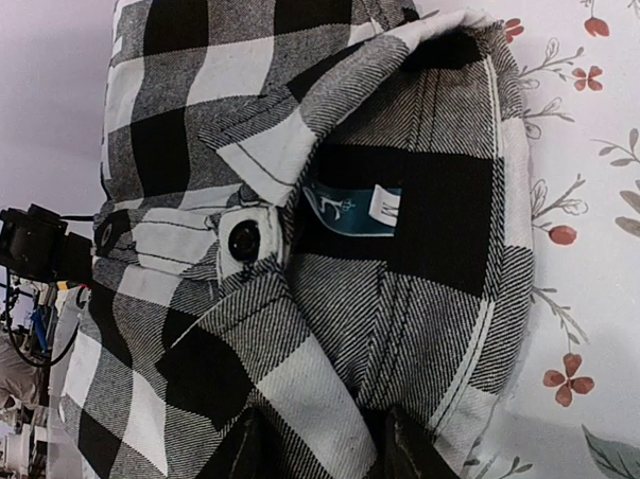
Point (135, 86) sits 14.1 centimeters from the camera.
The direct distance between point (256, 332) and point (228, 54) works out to 11.1 centimeters.
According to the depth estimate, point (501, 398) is 8.0 centimeters from the camera.
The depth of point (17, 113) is 42.3 centimeters.
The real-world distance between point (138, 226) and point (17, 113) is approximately 54.3 centimeters.
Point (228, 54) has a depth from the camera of 13.3 centimeters.
